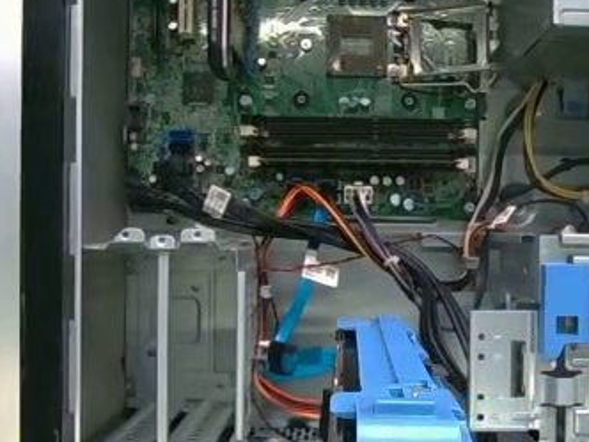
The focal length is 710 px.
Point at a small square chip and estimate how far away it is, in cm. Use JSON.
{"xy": [357, 41], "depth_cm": 48.9}
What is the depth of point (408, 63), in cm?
48.7
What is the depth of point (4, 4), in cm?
50.5
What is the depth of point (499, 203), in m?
0.495
